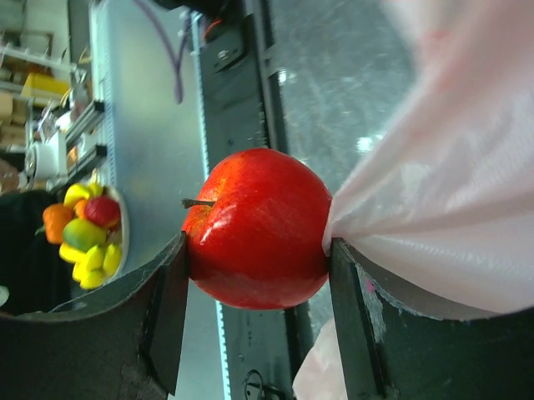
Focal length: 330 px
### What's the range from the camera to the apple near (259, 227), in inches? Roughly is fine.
5 in

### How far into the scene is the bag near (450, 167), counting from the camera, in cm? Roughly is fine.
21 cm

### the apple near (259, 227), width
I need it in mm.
60 mm

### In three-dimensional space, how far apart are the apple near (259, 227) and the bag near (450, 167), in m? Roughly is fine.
0.16 m

